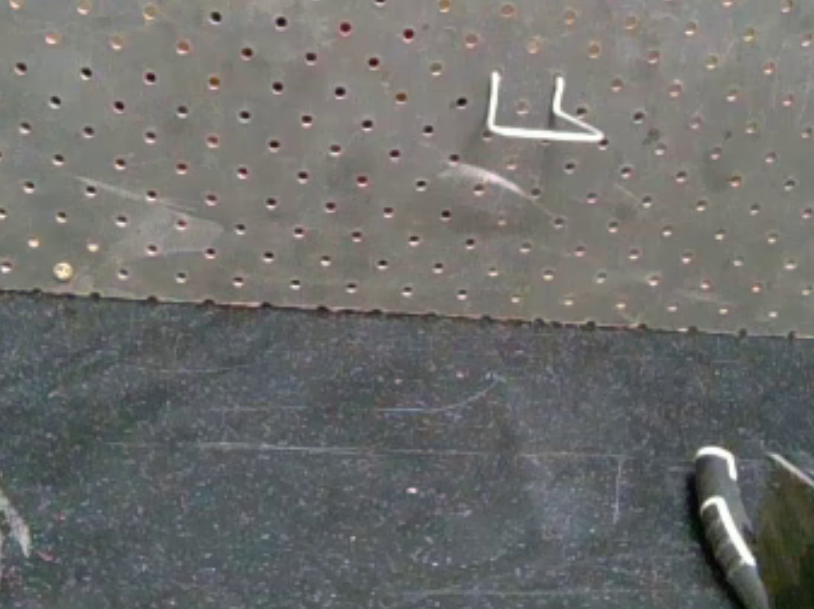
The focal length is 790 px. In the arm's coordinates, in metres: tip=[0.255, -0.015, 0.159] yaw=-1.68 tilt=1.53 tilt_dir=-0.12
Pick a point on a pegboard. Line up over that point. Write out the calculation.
Pegboard: at (66, 37)
Spot straight below the gripper: below the picture
Offset right in the picture ~ -0.132 m
Offset up in the picture ~ 0.239 m
Picture right, in the arm's axes = (cos(yaw), sin(yaw)) = (cos(-1.68), sin(-1.68)) = (-0.109, -0.994)
Picture up, in the arm's axes = (-sin(yaw), cos(yaw)) = (0.994, -0.109)
Move = offset right * picture right + offset up * picture up = -0.132 * (-0.109, -0.994) + 0.239 * (0.994, -0.109) = (0.252, 0.105) m
Target = tip + move = (0.255, -0.015) + (0.252, 0.105) = (0.507, 0.090) m
Length of the move = sqrt(0.252**2 + 0.105**2) = 0.273 m
Lined up before moving (within 0.02 m)? 0.273 >= 0.02, so no
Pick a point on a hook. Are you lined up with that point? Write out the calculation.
Hook: at (592, 134)
Spot straight below the gripper: below the picture
Offset right in the picture ~ 0.090 m
Offset up in the picture ~ 0.249 m
Picture right, in the arm's axes = (cos(yaw), sin(yaw)) = (cos(-1.68), sin(-1.68)) = (-0.109, -0.994)
Picture up, in the arm's axes = (-sin(yaw), cos(yaw)) = (0.994, -0.109)
Move = offset right * picture right + offset up * picture up = 0.090 * (-0.109, -0.994) + 0.249 * (0.994, -0.109) = (0.238, -0.117) m
Target = tip + move = (0.255, -0.015) + (0.238, -0.117) = (0.493, -0.132) m
Length of the move = sqrt(0.238**2 + (-0.117)**2) = 0.265 m
Lined up (within 0.02 m)? 0.265 >= 0.02, so no
